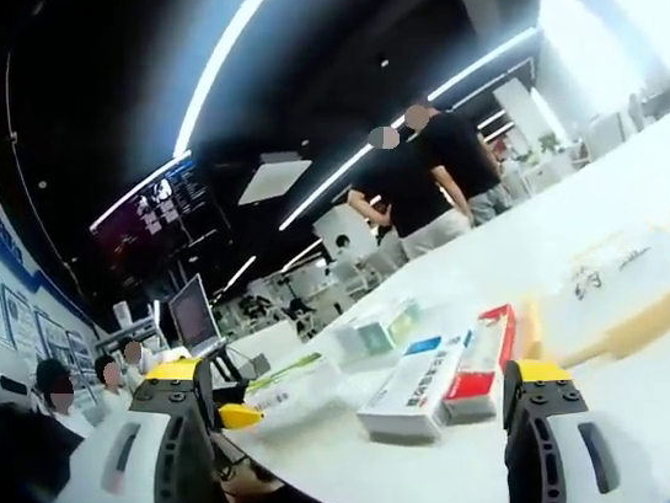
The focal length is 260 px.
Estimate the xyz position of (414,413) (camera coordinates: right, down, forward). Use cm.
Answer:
(5.9, 12.7, 16.6)

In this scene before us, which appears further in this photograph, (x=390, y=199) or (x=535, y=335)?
(x=390, y=199)

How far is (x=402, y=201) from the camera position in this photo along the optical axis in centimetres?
163.6

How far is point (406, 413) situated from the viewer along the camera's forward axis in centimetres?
17.2

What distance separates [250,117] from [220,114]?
0.366 meters

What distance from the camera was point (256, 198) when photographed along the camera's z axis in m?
3.864

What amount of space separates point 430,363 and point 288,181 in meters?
3.922

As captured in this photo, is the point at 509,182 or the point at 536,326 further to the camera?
the point at 509,182

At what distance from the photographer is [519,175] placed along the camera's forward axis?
2098 millimetres

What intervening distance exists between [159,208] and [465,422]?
1081 millimetres

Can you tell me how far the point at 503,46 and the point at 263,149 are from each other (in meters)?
4.159

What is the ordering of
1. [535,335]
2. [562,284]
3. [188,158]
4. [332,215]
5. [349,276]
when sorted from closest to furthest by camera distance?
[535,335] → [562,284] → [188,158] → [349,276] → [332,215]

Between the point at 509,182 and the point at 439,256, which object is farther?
the point at 509,182

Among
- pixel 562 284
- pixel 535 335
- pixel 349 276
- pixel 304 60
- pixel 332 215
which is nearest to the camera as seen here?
pixel 535 335

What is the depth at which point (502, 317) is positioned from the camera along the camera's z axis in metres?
0.228

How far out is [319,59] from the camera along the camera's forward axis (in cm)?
212.5

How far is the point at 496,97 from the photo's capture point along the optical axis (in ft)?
14.239

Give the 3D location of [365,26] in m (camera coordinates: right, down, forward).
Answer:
(0.255, -2.253, 1.866)

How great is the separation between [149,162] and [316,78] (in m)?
2.008

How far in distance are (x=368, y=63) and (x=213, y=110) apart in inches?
71.55

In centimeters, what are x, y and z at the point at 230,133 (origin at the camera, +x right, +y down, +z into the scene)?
(-120.4, -131.9, 255.9)

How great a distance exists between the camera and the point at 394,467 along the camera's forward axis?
0.148 m

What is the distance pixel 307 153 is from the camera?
3701mm
